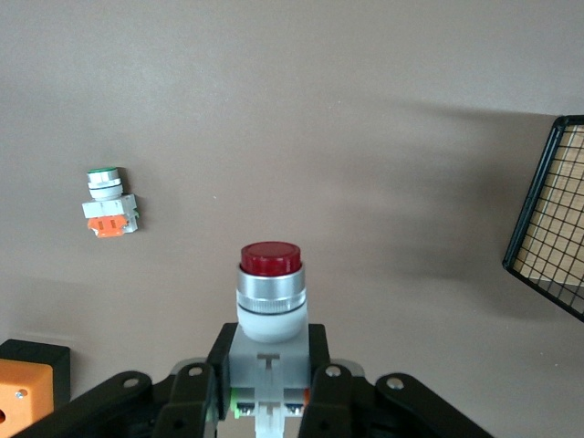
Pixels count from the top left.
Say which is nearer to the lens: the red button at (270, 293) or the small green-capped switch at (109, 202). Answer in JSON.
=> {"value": "red button"}
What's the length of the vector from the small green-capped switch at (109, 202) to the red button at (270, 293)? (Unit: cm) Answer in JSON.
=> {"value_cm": 25.4}
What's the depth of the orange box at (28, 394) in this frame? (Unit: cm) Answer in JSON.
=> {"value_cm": 33.7}
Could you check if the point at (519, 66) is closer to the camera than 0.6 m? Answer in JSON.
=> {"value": true}
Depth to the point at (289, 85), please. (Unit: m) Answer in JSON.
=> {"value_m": 0.322}
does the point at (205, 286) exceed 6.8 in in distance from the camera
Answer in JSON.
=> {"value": true}
